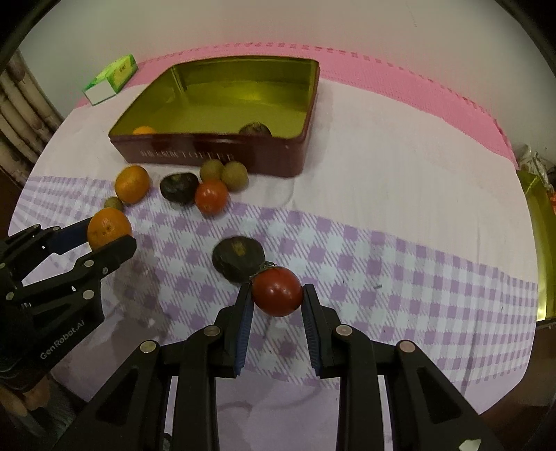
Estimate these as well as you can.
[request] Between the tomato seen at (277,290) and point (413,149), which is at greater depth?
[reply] Point (413,149)
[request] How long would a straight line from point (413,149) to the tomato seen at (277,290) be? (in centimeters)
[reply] Roughly 24.5 cm
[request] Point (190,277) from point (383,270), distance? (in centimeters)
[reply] Roughly 16.5 cm
